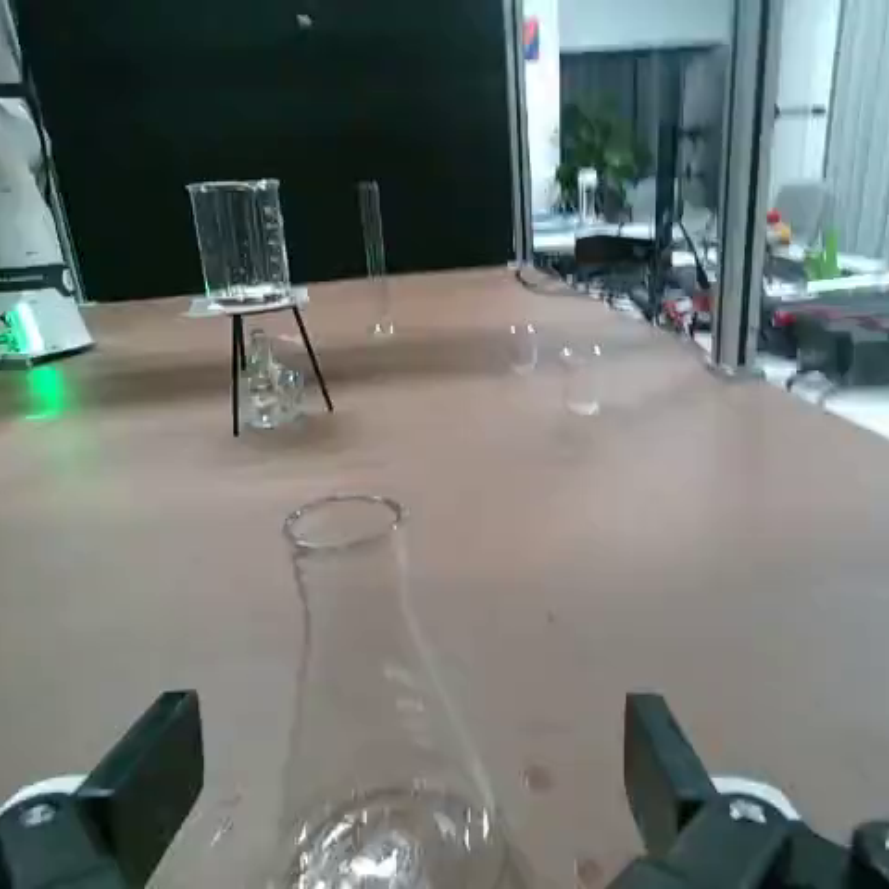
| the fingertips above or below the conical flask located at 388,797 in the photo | above |
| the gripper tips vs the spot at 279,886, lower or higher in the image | higher |
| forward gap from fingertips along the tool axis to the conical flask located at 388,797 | 12.4cm |
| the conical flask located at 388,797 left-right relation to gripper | left |
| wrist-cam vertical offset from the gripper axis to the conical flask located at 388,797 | down 10.3cm |
